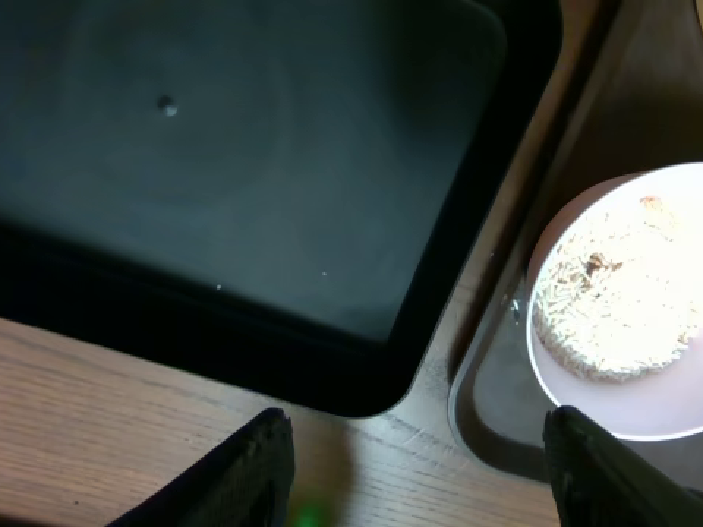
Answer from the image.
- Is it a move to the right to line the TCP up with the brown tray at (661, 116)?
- yes
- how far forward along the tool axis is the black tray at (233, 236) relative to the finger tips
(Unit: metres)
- 0.131 metres or so.
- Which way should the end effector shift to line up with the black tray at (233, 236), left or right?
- Confirmed: left.
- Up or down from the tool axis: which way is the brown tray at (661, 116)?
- Move up.
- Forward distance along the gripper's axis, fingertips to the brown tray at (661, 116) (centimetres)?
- Something like 14.5 centimetres.
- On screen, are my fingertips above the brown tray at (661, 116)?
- No.
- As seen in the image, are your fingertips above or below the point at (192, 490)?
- In the image, the fingertips are above the point at (192, 490).
